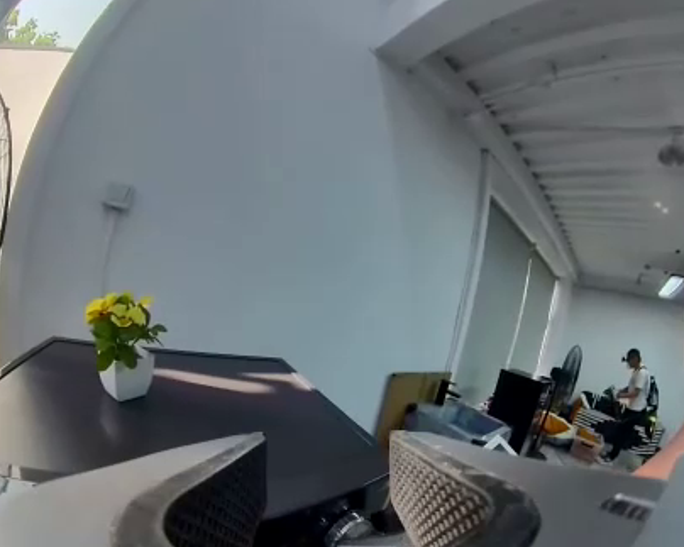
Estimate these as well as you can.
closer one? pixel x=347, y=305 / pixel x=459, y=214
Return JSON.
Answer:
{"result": "pixel x=347, y=305"}
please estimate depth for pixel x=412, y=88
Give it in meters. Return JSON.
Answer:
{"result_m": 1.35}
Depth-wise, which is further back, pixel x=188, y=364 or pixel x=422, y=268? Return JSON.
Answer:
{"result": "pixel x=422, y=268"}
